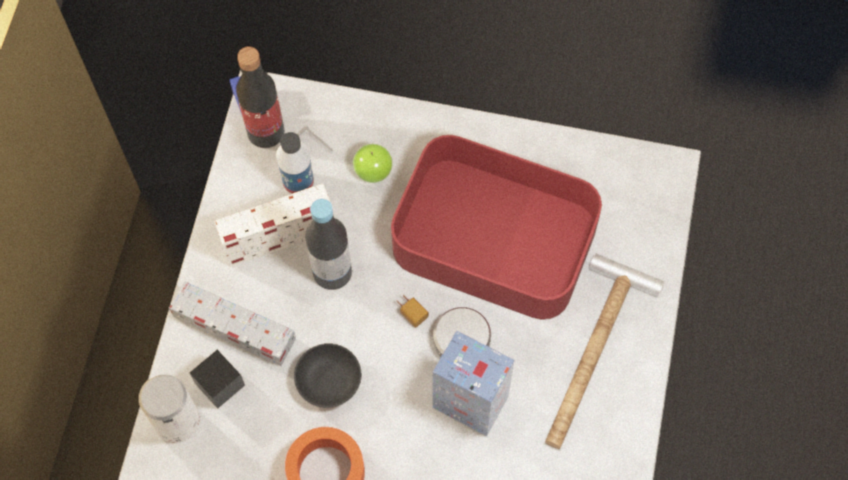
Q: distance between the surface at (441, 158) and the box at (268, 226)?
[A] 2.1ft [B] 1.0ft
[B] 1.0ft
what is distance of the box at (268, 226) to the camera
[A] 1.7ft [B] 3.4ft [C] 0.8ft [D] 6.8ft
[D] 6.8ft
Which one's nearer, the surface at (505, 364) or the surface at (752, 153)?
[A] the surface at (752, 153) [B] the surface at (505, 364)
[B] the surface at (505, 364)
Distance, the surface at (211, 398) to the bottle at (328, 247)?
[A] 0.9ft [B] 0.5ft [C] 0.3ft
[A] 0.9ft
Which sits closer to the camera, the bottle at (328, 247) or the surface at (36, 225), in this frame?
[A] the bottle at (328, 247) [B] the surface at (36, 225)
[A] the bottle at (328, 247)
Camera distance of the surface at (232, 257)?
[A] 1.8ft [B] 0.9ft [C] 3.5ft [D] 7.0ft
[D] 7.0ft
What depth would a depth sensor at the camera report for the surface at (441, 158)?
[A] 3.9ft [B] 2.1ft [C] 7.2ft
[C] 7.2ft
